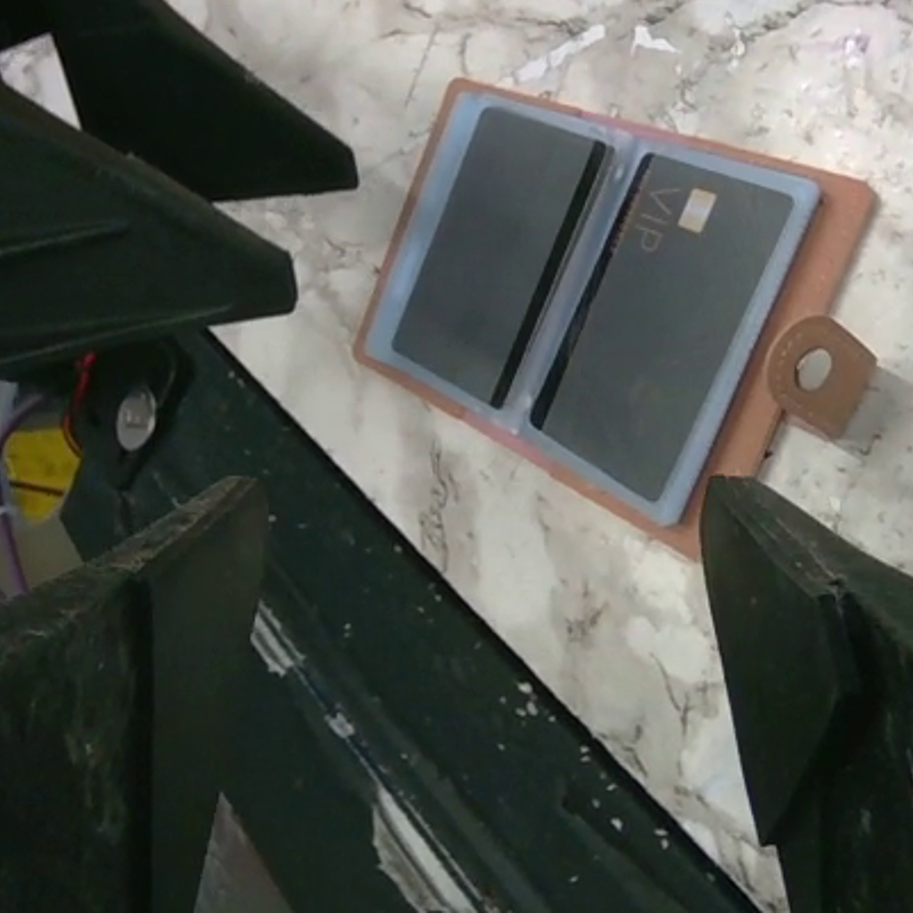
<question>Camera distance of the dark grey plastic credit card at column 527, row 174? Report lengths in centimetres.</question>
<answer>Close to 30.5 centimetres.</answer>
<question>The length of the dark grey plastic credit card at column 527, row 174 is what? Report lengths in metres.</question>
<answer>Somewhere around 0.085 metres.</answer>
